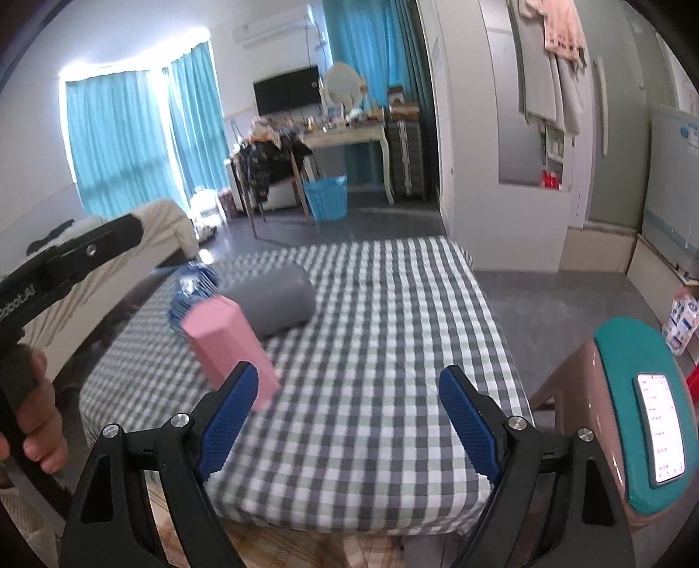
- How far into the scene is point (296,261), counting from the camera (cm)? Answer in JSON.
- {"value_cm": 45.3}
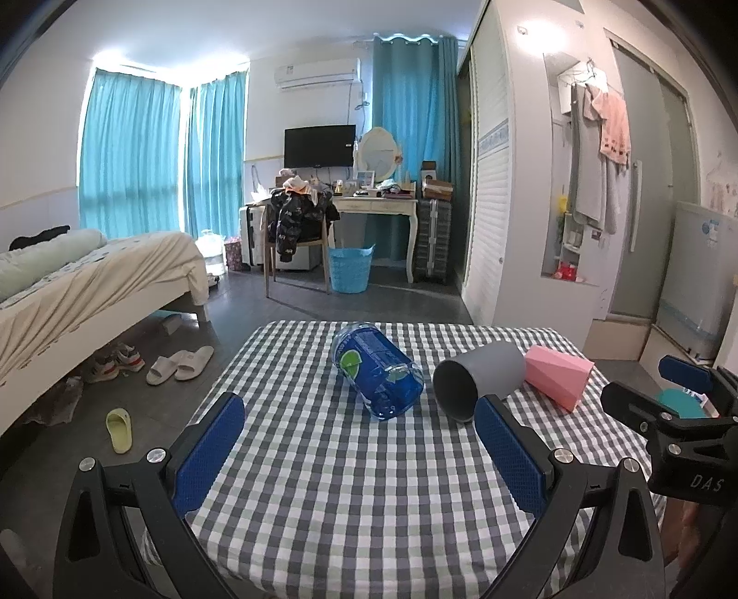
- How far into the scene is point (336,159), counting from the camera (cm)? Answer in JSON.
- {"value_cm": 242.3}
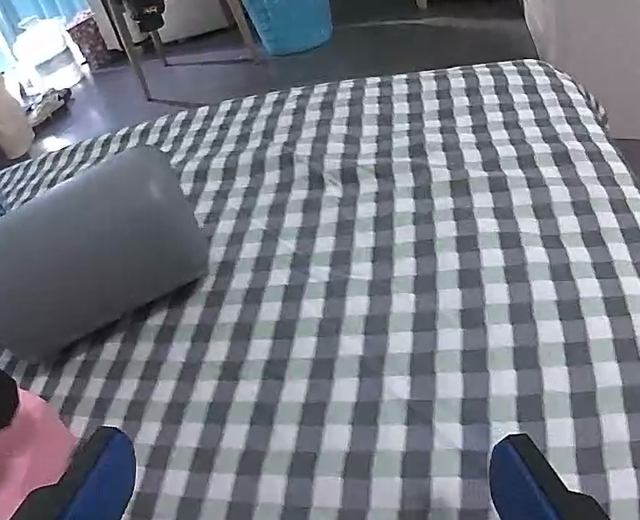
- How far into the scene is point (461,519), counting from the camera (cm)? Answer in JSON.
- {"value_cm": 14.0}
